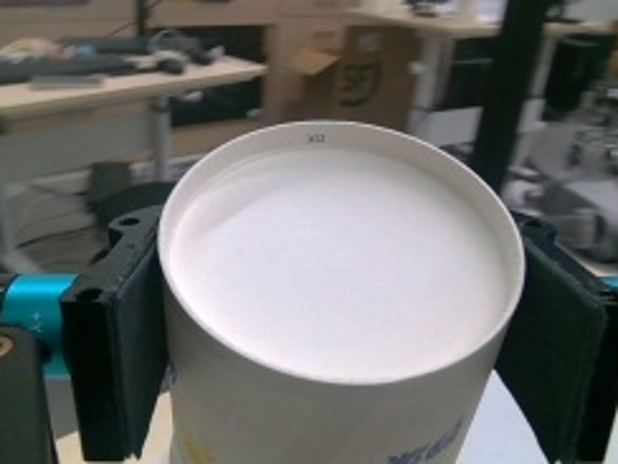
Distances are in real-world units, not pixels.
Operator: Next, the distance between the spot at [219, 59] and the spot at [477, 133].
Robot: Roughly 0.80 metres.
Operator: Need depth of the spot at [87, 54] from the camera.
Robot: It's roughly 1.53 metres from the lens.
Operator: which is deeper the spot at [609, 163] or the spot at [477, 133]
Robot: The spot at [609, 163], I'd say.
